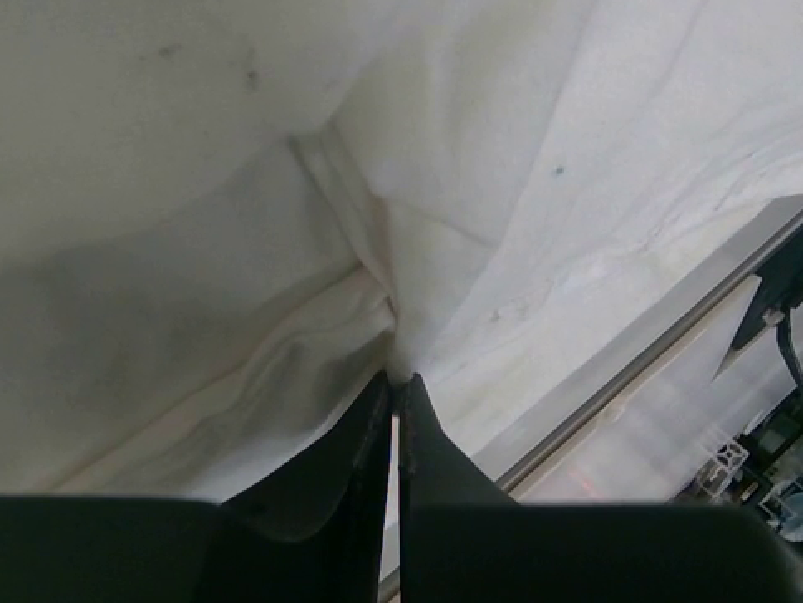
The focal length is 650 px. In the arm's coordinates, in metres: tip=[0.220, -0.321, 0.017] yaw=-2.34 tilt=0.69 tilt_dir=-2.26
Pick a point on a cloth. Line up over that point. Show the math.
Cloth: at (538, 105)
Spot straight below the gripper: (386, 373)
Gap right in the picture ≈ 0.038 m
Gap up in the picture ≈ 0.055 m
Picture right, in the arm's axes = (cos(yaw), sin(yaw)) = (cos(-2.34), sin(-2.34)) = (-0.696, -0.718)
Picture up, in the arm's axes = (-sin(yaw), cos(yaw)) = (0.718, -0.696)
Move = gap right · picture right + gap up · picture up = 0.038 · (-0.696, -0.718) + 0.055 · (0.718, -0.696) = (0.013, -0.066) m
Target = tip + move = (0.220, -0.321) + (0.013, -0.066) = (0.233, -0.387) m
Distance to move = √(0.013² + (-0.066)²) = 0.067 m
Lined up before the move (within 0.02 m)? 0.067 ≥ 0.02, so no
